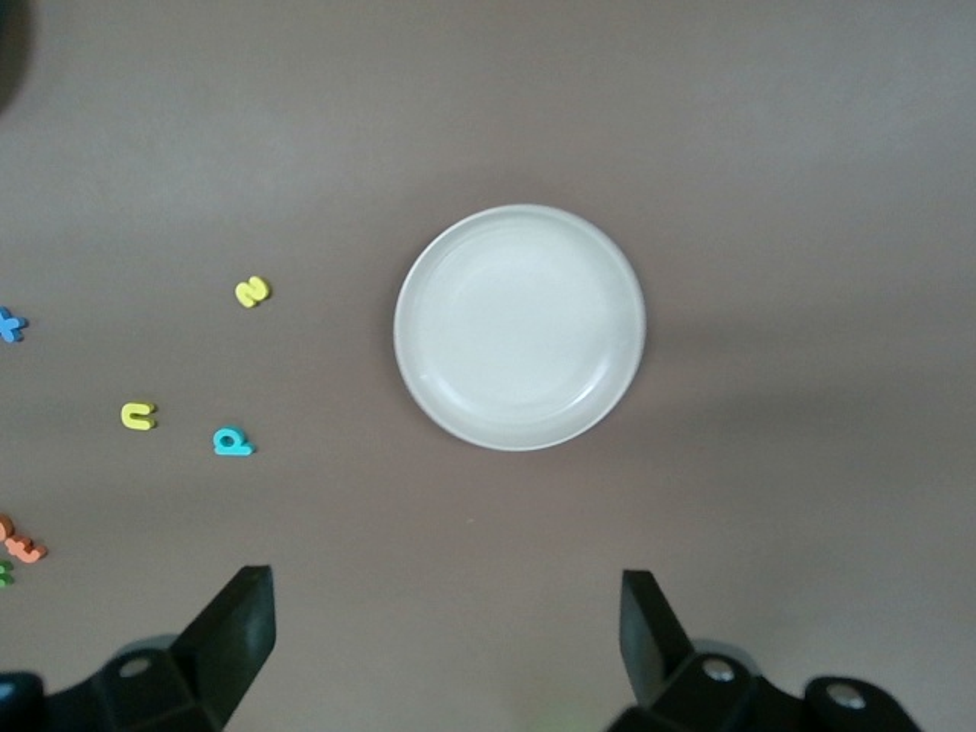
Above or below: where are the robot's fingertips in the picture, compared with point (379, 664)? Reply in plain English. In the picture, the robot's fingertips are above point (379, 664).
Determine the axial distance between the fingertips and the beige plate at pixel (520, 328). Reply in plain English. The approach-axis offset between the TCP and the beige plate at pixel (520, 328) is 33.3 centimeters.
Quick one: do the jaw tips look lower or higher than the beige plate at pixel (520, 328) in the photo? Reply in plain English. In the photo, the jaw tips appear lower than the beige plate at pixel (520, 328).
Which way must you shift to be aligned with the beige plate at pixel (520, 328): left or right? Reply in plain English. To grasp the beige plate at pixel (520, 328), the jaws have to slide right.
